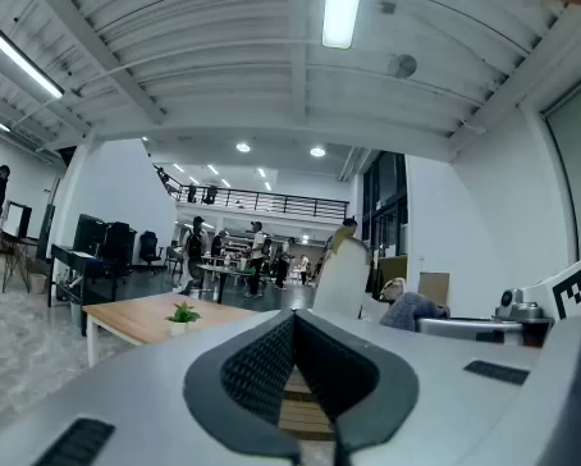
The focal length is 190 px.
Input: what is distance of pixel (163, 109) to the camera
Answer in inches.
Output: 79.3in
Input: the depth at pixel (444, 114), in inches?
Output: 60.0in
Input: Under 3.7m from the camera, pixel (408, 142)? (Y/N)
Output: Y
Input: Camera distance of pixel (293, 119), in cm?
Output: 192.6cm
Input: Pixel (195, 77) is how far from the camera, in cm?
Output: 152.7cm
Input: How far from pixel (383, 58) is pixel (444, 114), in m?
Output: 1.011m
